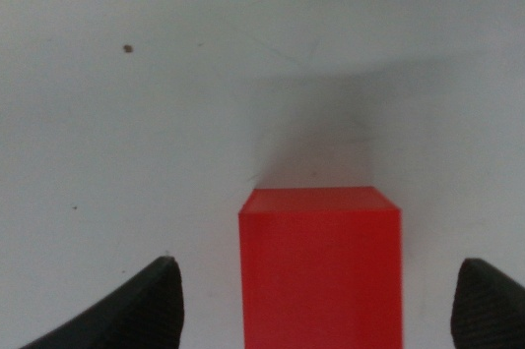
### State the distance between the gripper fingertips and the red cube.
The fingertips are 1.1 cm from the red cube.

